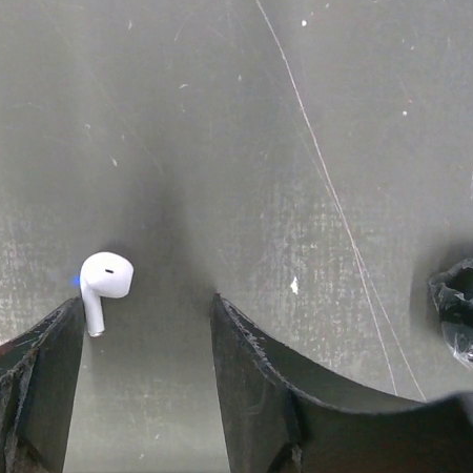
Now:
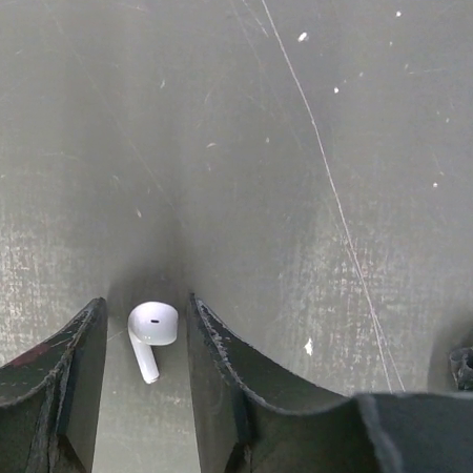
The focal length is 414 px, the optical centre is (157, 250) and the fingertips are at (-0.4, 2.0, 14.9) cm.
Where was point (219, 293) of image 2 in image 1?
[202, 239]
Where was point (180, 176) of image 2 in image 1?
[154, 119]
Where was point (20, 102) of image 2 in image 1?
out of view
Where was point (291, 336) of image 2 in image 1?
[277, 277]
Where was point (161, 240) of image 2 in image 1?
[139, 187]
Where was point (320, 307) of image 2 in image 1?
[302, 244]
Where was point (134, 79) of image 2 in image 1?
[99, 21]
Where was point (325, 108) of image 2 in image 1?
[294, 42]
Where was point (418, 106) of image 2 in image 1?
[384, 35]
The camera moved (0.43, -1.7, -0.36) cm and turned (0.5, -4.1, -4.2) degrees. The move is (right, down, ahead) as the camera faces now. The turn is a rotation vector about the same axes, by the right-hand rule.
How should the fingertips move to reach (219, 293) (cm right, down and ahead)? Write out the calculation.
Match in image 1: (202, 239)
Lens distortion: small
With the camera's turn undone = (202, 239) rotated by (-0.5, 4.1, 4.2) degrees = (233, 247)
Disparity in y = 247 − 293 = -46 px
Pixels from centre = 247 − 250 = -3 px
Depth = (focal length × move down − pixels from centre × move ahead) ÷ disparity = (414 × (-1.7) − (-3) × (-0.36)) ÷ (-46) = (-703.8 − 1.08) ÷ (-46) = -704.88 ÷ (-46) = 15.3 cm
Right of the camera = (x − centre x) × depth ÷ focal length = (219 − 157) × 15.3 ÷ 414 = 2.3 cm
Down from the camera = (y − centre y) × depth ÷ focal length = (293 − 250) × 15.3 ÷ 414 = 1.6 cm
Offset = (right, down, depth) − fingertips = (2.3, 1.6, 15.3) − (-0.4, 2.0, 14.9) = (2.7, -0.4, 0.4) cm
Between the fingers? maybe
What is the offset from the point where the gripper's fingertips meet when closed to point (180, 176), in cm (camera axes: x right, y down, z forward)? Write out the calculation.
Match in image 1: (154, 119)
Lens distortion: small
With the camera's turn undone = (154, 119) rotated by (-0.5, 4.1, 4.2) degrees = (193, 124)
Disparity in y = 124 − 176 = -52 px
Pixels from centre = 124 − 250 = -126 px
Depth = (focal length × move down − pixels from centre × move ahead) ÷ disparity = (414 × (-1.7) − (-126) × (-0.36)) ÷ (-52) = (-703.8 − 45.36) ÷ (-52) = -749.16 ÷ (-52) = 14.4 cm
Right of the camera = (x − centre x) × depth ÷ focal length = (180 − 157) × 14.4 ÷ 414 = 0.8 cm
Down from the camera = (y − centre y) × depth ÷ focal length = (176 − 250) × 14.4 ÷ 414 = -2.6 cm
Offset = (right, down, depth) − fingertips = (0.8, -2.6, 14.4) − (-0.4, 2.0, 14.9) = (1.2, -4.6, -0.5) cm
Between the fingers? no
